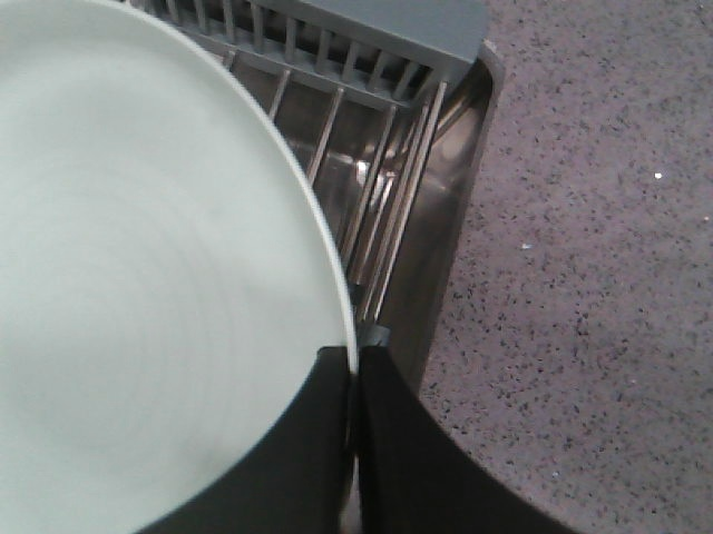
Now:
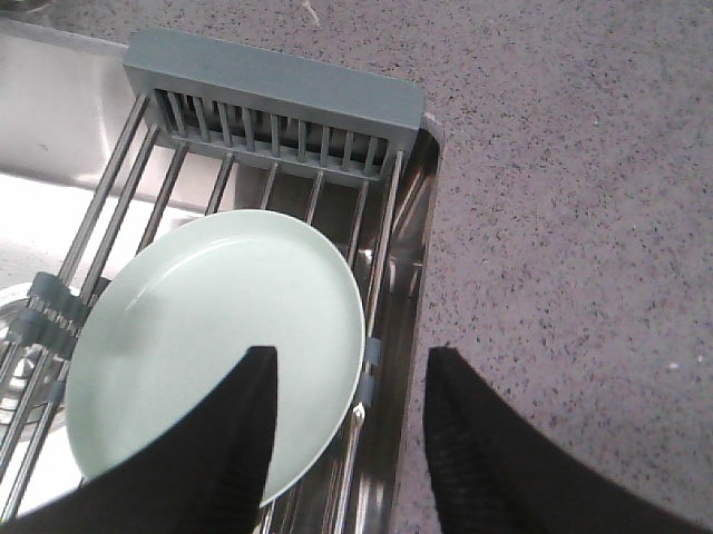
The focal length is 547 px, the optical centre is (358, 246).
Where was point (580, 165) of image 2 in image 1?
[661, 132]
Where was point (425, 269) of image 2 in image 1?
[455, 249]
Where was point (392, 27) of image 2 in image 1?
out of view
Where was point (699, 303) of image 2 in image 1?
out of view
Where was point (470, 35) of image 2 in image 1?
out of view
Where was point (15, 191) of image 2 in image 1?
out of view
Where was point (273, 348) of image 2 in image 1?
on the gripper
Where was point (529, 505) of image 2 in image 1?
on the gripper
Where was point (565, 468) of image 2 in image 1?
on the gripper
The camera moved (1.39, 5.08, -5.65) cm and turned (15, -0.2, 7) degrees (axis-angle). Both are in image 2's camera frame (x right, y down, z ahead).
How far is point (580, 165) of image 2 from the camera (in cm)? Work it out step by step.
In image 1: (661, 132)
Lens distortion: small
With the camera's turn undone = (661, 132) rotated by (-15, 0.2, -7) degrees = (648, 241)
Disparity in y = 241 - 165 = 76 px
Pixels from centre = 241 - 246 = -5 px
Depth = (focal length * move down - pixels from centre * move ahead) / disparity = (547 * 5.08 - (-5) * (-5.65)) / 76 = (2778.76 - 28.25) / 76 = 2750.51 / 76 = 36.2 cm
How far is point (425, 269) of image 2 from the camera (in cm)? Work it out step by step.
In image 1: (455, 249)
Lens distortion: small
With the camera's turn undone = (455, 249) rotated by (-15, 0.2, -7) degrees = (469, 383)
Disparity in y = 383 - 269 = 114 px
Pixels from centre = 383 - 246 = 137 px
Depth = (focal length * move down - pixels from centre * move ahead) / disparity = (547 * 5.08 - 137 * (-5.65)) / 114 = (2778.76 - (-774.05)) / 114 = 3552.81 / 114 = 31.2 cm
